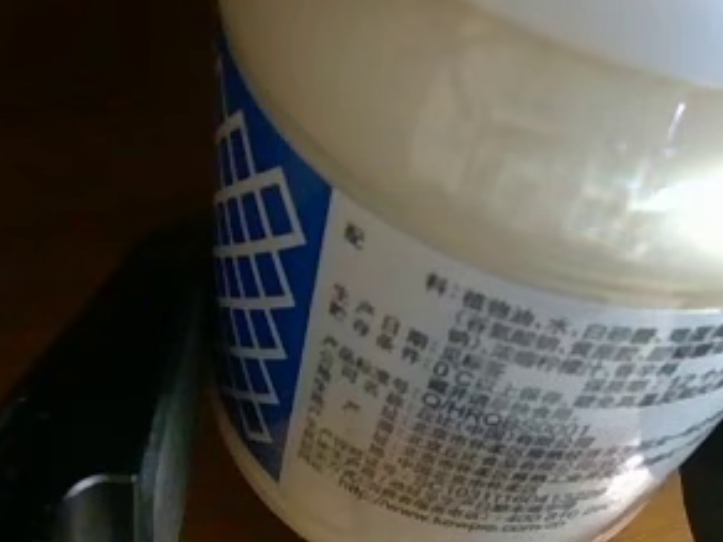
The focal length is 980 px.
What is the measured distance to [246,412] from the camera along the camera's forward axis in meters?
0.090

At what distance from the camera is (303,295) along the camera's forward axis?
7.4 centimetres

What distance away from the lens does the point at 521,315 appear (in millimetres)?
65

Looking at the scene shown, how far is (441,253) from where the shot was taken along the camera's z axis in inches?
2.49

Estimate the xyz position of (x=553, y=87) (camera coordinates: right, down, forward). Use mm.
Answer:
(11, -10, 55)

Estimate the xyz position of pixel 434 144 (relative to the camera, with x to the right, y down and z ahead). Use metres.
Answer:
(0.004, -0.008, 0.059)

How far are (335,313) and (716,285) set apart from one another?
0.027 meters

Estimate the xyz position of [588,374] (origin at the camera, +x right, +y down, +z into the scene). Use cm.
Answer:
(1.6, 0.7, 6.8)

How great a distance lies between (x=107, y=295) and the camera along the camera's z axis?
0.088 m

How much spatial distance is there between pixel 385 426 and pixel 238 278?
1.7 centimetres

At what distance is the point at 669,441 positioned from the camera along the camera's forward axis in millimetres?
78

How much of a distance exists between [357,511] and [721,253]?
0.042m

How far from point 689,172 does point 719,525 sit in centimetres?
4.9

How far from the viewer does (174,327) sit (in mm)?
85

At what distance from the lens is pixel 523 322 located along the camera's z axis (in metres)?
0.065

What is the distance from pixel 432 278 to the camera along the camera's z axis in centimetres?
6.5
